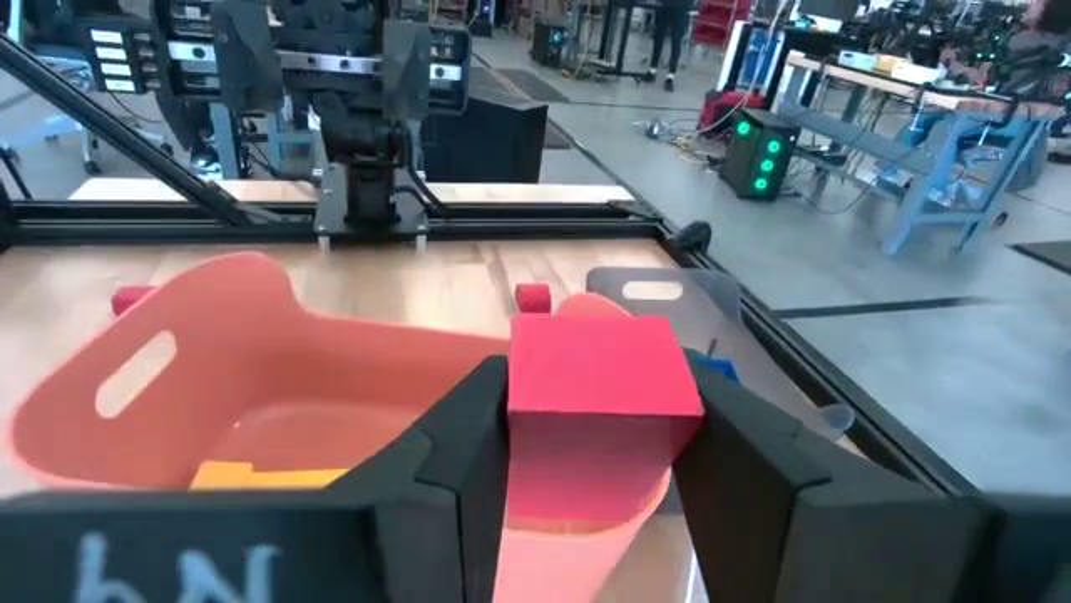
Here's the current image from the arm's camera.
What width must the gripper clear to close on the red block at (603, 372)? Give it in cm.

~3.0 centimeters

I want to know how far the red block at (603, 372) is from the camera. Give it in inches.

~3.6 inches

